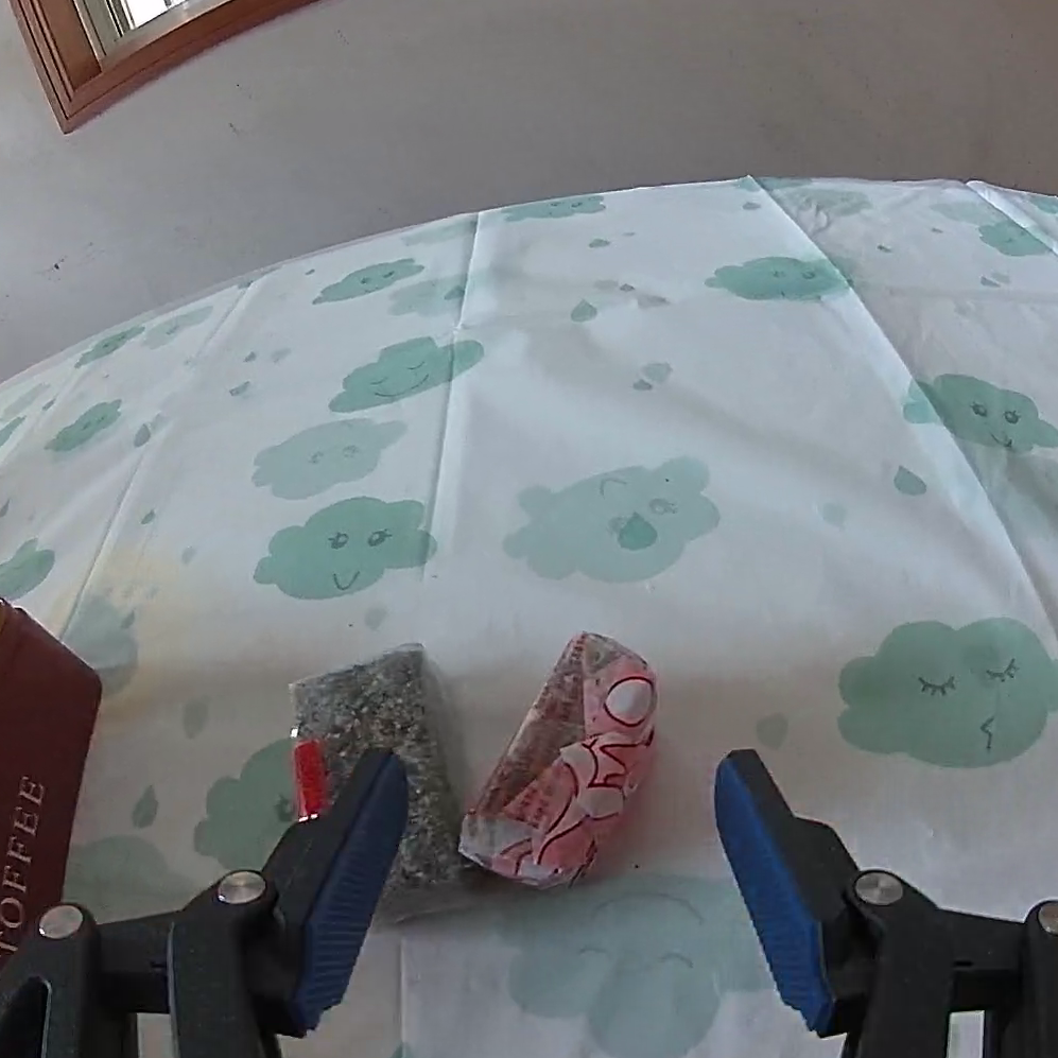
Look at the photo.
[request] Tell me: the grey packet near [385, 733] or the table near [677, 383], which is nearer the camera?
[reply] the grey packet
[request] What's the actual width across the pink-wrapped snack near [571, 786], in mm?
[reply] about 26 millimetres
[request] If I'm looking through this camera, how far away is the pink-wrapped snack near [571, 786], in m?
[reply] about 0.121 metres
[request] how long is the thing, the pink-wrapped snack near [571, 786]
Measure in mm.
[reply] about 52 millimetres
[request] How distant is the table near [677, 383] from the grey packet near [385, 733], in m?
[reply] about 0.165 metres
